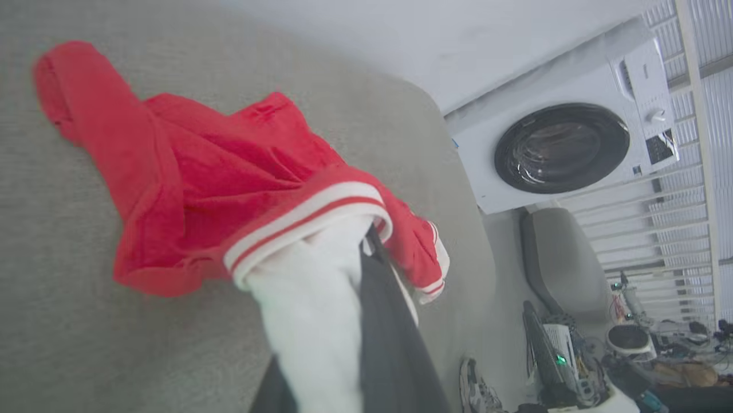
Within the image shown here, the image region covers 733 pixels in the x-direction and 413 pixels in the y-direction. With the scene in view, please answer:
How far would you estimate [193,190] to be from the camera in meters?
0.201

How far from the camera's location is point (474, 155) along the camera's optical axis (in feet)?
4.288

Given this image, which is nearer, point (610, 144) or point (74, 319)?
point (74, 319)

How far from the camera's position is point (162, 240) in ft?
0.585

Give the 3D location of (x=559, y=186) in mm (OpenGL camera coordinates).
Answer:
(842, 44, -1209)

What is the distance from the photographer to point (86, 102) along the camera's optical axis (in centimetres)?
17.1

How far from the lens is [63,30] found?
18.6 centimetres

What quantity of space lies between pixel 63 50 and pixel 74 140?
6.5cm

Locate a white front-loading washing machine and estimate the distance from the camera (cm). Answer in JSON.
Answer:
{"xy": [561, 143], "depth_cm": 110.2}

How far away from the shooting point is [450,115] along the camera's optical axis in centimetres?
120.2

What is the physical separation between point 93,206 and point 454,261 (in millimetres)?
463

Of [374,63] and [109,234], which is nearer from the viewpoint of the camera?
[109,234]

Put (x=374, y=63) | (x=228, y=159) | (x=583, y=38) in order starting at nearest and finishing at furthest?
(x=228, y=159)
(x=374, y=63)
(x=583, y=38)

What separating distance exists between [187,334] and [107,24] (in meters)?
0.246

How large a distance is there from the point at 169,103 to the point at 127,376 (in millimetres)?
187

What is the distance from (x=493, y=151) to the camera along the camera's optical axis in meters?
1.264

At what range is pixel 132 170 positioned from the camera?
0.579 feet

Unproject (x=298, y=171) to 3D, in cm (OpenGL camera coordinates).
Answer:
(-6.1, 2.3, -25.4)
